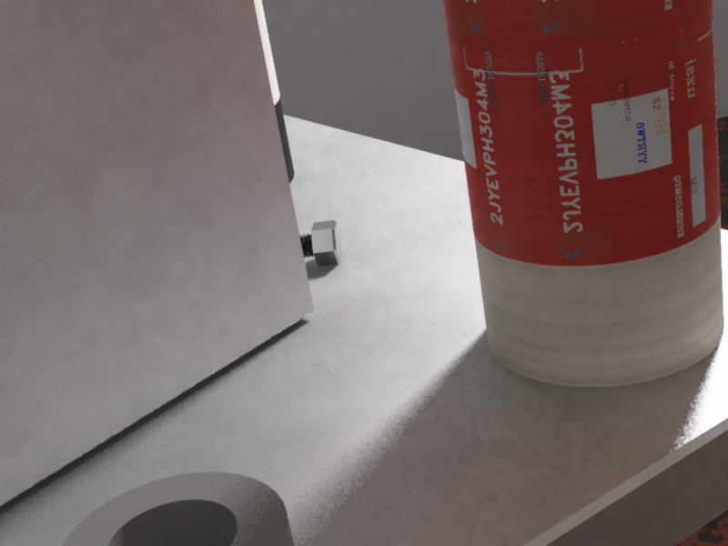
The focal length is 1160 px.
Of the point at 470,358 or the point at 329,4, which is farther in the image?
the point at 329,4

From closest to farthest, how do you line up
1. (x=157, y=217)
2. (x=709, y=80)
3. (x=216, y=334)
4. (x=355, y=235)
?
(x=709, y=80) < (x=157, y=217) < (x=216, y=334) < (x=355, y=235)

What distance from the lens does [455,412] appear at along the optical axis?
348 millimetres

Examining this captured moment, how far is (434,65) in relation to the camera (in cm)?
306.7

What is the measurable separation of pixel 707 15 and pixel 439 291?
148mm

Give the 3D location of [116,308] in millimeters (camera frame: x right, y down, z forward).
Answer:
(-76, 11, 356)

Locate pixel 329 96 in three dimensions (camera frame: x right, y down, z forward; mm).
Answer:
(-88, -454, 2994)

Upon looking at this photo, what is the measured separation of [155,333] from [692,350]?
166 millimetres

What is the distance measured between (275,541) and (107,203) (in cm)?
12.6

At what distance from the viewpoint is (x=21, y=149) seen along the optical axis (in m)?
0.322

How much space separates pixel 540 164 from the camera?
12.75 inches

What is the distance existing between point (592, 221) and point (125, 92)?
5.60 inches

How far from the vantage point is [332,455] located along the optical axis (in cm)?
33.7

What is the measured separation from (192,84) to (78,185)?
0.169 feet

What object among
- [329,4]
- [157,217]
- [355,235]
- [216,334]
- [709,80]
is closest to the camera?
[709,80]

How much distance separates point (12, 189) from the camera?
322 mm

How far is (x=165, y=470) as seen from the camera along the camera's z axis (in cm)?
34.3

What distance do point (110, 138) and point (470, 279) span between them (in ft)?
0.494

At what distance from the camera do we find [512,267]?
346mm

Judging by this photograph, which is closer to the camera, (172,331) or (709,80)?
(709,80)

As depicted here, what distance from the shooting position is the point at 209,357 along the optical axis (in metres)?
0.388

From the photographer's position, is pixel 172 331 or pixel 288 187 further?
pixel 288 187

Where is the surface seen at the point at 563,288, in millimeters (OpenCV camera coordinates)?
(58, 4, 338)
